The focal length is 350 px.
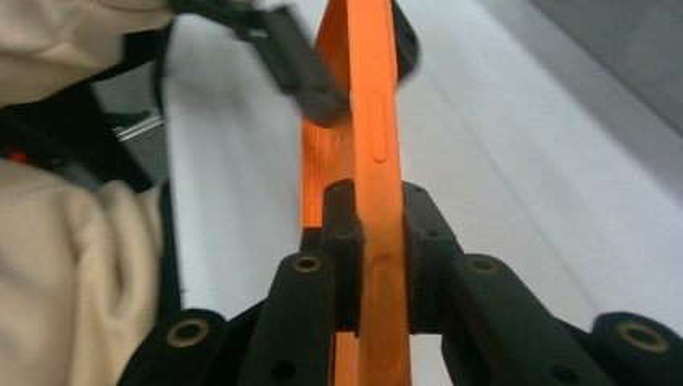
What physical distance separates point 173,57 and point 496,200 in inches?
12.01

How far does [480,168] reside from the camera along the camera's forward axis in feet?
0.676

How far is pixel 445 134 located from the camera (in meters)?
0.222

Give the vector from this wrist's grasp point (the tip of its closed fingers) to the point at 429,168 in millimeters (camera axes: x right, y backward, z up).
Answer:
(45, -102, 21)

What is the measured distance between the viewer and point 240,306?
202 millimetres

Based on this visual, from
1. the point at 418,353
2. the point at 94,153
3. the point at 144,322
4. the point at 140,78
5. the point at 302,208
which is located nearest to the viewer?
the point at 418,353

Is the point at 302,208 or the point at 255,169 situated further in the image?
the point at 255,169

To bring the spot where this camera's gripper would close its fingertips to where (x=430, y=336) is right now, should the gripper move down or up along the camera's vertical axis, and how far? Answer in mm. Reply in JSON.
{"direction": "down", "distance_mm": 65}

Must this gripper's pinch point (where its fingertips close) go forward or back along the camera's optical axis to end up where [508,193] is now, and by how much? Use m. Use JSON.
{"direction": "forward", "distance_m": 0.083}

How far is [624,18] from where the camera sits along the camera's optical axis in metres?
0.227

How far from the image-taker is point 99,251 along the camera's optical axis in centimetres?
31.6

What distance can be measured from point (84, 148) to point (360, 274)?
465mm

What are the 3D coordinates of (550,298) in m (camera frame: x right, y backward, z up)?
(0.101, -0.167, -0.051)

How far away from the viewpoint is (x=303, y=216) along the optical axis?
0.691 feet

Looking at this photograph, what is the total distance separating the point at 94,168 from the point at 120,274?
20.1 centimetres

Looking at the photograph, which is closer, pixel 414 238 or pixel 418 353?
pixel 414 238

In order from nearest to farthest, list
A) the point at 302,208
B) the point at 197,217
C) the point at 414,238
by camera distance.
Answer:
the point at 414,238, the point at 302,208, the point at 197,217

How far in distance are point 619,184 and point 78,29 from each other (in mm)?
321

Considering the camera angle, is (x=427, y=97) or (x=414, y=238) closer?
(x=414, y=238)

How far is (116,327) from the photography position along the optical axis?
284 mm

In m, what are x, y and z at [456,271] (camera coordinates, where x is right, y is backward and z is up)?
(0.023, -0.069, -0.015)

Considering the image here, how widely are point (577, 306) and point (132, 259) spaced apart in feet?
1.130

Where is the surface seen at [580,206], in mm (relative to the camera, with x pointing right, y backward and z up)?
(126, -182, -8)

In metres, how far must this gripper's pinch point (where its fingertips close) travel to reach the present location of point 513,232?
0.111

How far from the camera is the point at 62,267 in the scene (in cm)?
28.6

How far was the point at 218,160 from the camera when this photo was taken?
0.256 m

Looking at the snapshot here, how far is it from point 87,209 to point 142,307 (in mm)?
120
